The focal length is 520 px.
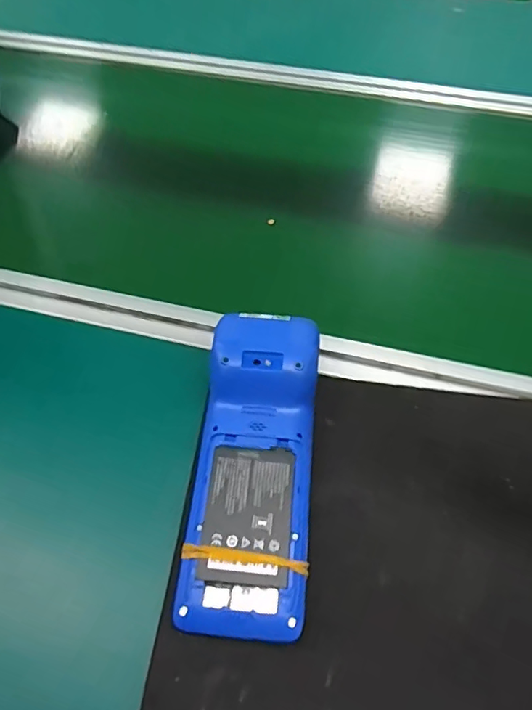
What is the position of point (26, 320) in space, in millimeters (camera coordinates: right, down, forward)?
(-219, -31, 471)

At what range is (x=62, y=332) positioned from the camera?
489 mm

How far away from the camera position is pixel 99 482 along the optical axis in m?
0.53

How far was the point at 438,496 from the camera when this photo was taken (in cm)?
37.6

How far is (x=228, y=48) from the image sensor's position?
54.12 inches

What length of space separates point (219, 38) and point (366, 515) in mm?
1369

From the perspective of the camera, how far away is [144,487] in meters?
0.56

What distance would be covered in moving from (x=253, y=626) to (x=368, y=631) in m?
0.08

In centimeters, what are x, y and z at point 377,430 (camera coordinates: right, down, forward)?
(8.7, 5.9, 40.3)

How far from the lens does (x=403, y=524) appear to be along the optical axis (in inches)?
14.36

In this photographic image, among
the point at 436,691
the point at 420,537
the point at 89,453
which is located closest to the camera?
the point at 436,691

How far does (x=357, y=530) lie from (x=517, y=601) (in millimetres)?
108

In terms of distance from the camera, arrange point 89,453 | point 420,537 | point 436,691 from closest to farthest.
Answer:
1. point 436,691
2. point 420,537
3. point 89,453

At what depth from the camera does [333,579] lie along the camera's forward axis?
342 mm

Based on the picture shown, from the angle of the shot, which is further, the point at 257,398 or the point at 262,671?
the point at 257,398

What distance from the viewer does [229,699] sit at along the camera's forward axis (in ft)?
1.00

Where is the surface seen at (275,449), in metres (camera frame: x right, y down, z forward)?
(0.007, 0.068, 0.374)

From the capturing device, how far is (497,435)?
39.8 centimetres

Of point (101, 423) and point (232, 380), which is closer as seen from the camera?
point (232, 380)

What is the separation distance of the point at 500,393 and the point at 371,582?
0.621 ft

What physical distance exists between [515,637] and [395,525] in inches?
3.72

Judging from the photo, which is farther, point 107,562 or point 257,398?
point 107,562

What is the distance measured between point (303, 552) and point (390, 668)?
0.09m
